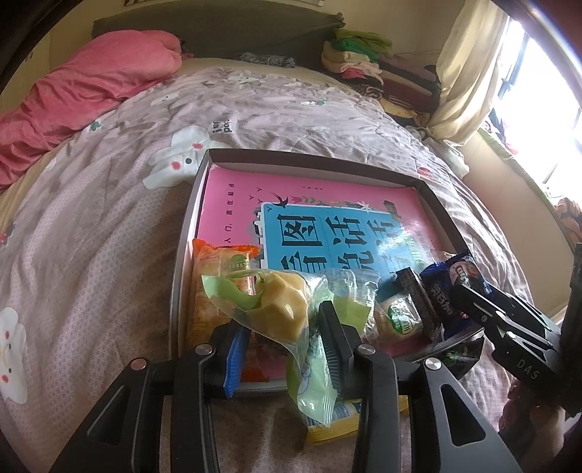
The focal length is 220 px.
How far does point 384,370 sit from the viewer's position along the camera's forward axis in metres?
0.06

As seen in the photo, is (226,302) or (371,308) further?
(371,308)

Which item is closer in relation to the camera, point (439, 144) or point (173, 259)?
point (173, 259)

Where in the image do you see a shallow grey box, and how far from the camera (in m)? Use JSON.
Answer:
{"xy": [189, 218], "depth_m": 0.161}

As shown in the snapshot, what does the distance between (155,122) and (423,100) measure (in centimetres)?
186.0

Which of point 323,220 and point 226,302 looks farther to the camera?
point 323,220

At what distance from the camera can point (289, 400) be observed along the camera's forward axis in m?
0.12

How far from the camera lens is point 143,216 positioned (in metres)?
0.17

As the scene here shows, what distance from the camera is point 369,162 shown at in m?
0.36

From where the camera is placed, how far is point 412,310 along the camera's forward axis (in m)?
0.15

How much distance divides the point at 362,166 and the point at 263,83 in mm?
536

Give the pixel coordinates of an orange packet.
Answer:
[206, 303]

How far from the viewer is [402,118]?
1.30 metres

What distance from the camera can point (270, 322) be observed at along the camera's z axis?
96 millimetres

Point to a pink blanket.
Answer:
(73, 95)

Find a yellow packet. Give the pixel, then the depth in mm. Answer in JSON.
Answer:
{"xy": [342, 418], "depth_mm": 101}

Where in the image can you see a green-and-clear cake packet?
[280,302]

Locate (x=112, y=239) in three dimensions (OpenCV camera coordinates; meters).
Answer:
(-0.149, -0.008, 0.150)

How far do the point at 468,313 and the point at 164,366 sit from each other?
0.665ft

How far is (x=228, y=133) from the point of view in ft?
0.96

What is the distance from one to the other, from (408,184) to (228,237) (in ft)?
0.85

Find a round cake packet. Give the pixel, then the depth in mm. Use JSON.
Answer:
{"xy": [400, 320], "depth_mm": 138}

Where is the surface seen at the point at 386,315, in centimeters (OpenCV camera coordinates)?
(7.0, 4.6, 14.2)
